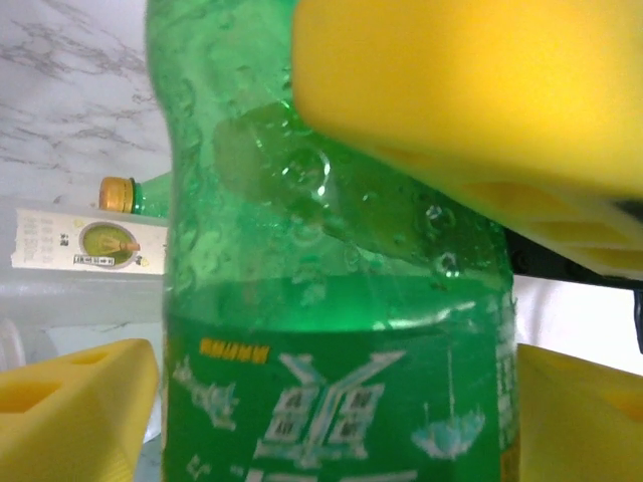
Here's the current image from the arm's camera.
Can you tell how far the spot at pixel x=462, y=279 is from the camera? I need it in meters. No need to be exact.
approximately 0.06 meters
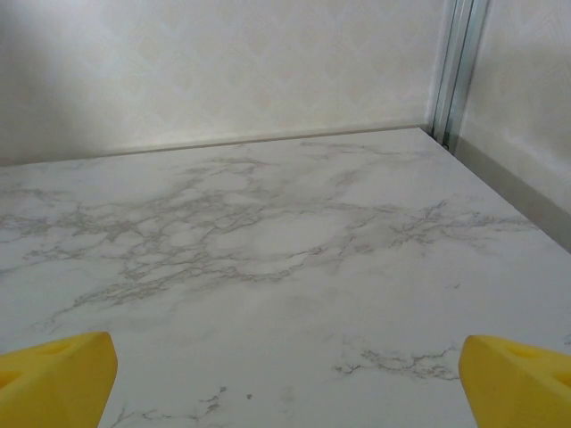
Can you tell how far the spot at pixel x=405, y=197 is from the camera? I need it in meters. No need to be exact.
approximately 0.35 meters
